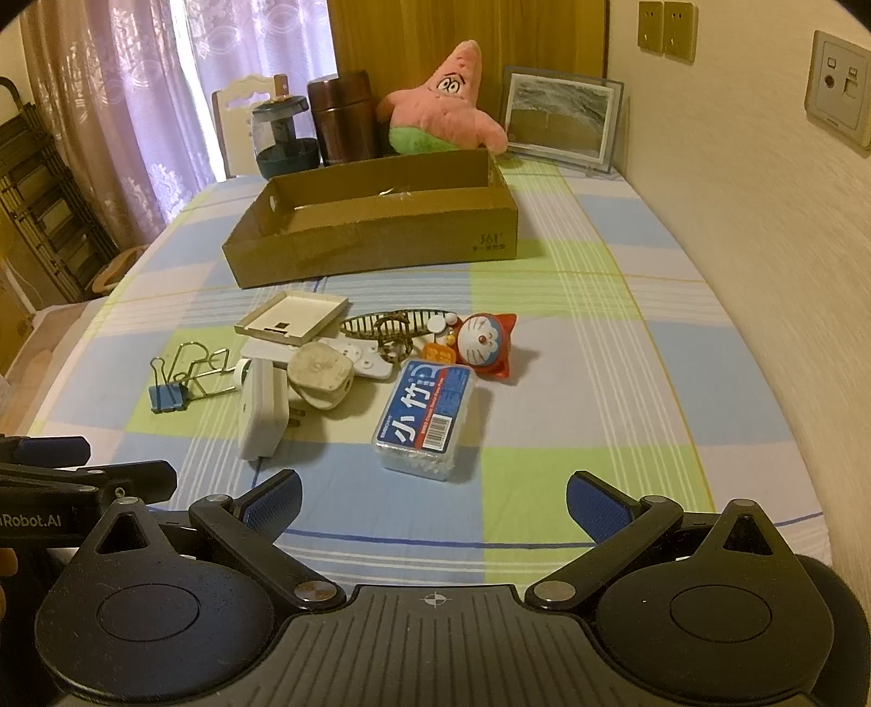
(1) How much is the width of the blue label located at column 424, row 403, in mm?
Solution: 48 mm
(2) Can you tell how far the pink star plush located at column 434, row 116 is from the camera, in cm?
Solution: 55.0 cm
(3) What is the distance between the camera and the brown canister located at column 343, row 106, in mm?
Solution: 557 mm
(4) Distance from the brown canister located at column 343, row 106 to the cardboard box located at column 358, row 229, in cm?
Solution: 33.8 cm
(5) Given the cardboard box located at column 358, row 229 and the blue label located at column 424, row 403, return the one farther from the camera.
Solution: the cardboard box
